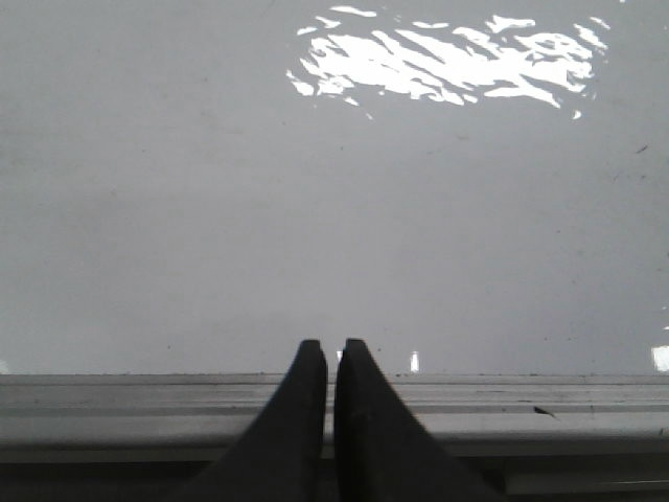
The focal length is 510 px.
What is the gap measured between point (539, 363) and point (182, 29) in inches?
6.66

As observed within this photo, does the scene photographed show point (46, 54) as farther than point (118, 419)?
Yes

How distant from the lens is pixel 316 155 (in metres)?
0.180

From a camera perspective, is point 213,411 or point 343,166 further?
point 343,166

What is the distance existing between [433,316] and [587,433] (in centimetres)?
6.0

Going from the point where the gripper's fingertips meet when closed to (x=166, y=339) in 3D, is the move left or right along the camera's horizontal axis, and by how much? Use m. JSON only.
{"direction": "left", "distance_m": 0.054}

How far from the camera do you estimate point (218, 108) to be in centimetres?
18.0

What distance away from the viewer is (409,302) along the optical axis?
0.176 m

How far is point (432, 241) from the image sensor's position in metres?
0.180

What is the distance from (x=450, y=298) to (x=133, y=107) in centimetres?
12.7

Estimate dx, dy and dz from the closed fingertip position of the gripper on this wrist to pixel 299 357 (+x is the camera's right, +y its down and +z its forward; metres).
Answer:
(-0.007, -0.008, -0.015)

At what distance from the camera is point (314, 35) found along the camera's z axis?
0.186m

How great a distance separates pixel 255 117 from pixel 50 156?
2.71 inches

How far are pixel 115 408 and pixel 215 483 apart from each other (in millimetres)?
106

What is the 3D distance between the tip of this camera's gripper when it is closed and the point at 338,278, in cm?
6.1

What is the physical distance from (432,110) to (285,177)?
58mm

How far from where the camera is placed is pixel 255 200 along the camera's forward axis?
176 millimetres

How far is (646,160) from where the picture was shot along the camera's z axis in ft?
0.626

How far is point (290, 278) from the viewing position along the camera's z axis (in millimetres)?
174

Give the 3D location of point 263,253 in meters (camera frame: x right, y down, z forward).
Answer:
(-0.024, 0.008, 0.174)

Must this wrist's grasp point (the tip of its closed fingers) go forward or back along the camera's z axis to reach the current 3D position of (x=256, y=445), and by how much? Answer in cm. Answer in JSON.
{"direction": "back", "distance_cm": 4.3}

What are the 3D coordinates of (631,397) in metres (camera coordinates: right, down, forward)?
(0.100, 0.057, 0.176)

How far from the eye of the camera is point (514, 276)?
0.592ft

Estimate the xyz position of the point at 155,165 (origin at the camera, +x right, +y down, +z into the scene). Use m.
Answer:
(-0.061, -0.022, 0.175)
